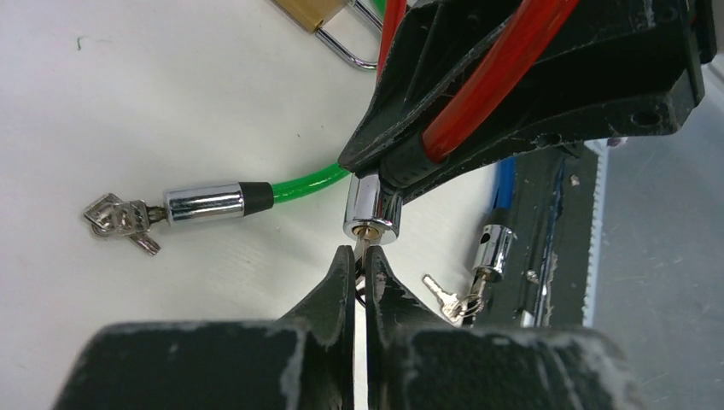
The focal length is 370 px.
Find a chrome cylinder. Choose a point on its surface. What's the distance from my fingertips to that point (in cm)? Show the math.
Where the fingertips would meet: pixel (363, 252), depth ≈ 14.9 cm
Chrome cylinder: pixel (373, 211), depth ≈ 15.1 cm
Forward = object depth - fingertip depth = 15.1 - 14.9 = 0.2 cm
Right of the fingertips ≈ 0.4 cm
Down from the fingertips ≈ -1.7 cm
Total distance = √(forward² + right² + down²) = √(0.2² + 0.4² + (-1.7)²) = 1.8 cm
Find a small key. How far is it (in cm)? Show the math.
Location: (448, 301)
Opposite edges: (434, 279), (459, 320)
Size in the image = √((459 - 434)² + (320 - 279)²) = 48 px
Physical size ≈ 3.5 cm
Distance = focal length × physical size / size in the image = 370 × 3.5 / 48 = 27.0 cm
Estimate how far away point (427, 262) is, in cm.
27.6
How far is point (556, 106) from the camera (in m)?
0.139
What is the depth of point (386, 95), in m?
0.168
